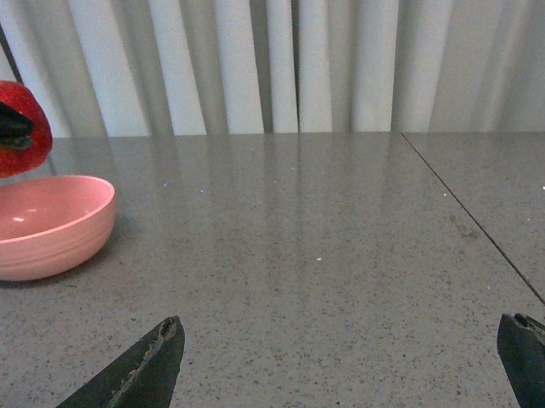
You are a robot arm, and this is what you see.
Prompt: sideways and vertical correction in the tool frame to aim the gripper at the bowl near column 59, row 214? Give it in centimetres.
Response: left: 24.7 / down: 10.3

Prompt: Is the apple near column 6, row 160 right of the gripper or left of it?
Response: left

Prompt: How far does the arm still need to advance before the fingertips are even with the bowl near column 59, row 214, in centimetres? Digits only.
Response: 26.9

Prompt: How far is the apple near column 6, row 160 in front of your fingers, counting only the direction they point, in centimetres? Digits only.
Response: 19.5

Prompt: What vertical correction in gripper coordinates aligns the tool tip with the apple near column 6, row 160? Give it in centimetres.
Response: down: 2.2

